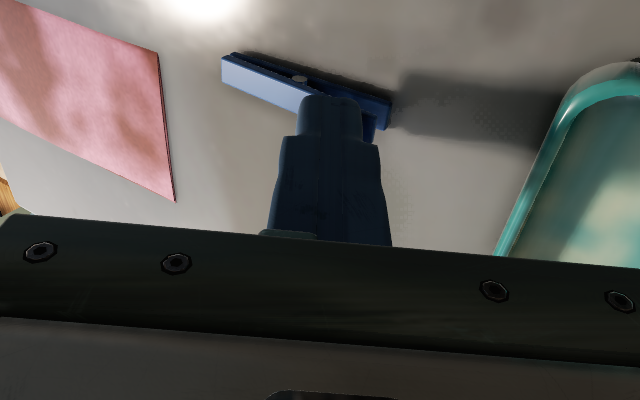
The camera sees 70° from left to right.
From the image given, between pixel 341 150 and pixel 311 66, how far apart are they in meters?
0.063

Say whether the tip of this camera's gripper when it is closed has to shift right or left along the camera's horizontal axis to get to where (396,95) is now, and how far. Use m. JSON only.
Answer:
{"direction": "right", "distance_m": 0.025}

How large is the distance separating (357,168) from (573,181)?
75mm

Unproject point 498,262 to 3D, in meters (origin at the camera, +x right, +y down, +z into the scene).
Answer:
(0.031, 0.011, 0.079)

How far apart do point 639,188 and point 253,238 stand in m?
0.123

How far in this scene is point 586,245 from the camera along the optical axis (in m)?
0.155

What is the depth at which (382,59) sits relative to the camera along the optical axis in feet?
0.530

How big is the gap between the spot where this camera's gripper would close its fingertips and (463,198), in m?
0.059

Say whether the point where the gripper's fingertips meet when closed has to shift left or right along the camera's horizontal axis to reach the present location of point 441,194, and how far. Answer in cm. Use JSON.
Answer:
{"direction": "right", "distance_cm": 4.4}

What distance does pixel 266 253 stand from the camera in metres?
0.075

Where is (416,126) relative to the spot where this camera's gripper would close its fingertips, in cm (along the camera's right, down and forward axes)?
(3.2, 0.1, 0.7)

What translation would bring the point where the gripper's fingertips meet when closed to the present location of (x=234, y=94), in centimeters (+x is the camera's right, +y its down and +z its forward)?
(-4.1, -1.9, 4.2)

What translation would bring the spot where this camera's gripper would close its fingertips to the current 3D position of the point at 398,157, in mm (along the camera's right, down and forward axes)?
(28, 11, 17)

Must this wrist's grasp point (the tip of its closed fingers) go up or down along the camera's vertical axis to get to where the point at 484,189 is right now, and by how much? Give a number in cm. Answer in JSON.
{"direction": "down", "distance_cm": 2.4}

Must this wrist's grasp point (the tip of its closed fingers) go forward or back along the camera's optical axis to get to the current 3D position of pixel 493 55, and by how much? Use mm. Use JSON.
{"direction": "back", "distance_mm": 19}

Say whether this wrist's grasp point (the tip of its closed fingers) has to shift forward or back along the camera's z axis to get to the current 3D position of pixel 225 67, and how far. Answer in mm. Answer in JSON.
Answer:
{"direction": "forward", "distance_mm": 24}

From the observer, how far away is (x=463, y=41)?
14.5cm

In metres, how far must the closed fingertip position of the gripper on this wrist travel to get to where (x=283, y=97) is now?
0.025

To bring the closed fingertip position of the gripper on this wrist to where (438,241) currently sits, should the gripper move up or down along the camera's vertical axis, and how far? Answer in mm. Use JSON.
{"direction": "down", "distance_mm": 44}

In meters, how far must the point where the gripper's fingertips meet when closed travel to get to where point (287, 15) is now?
0.045
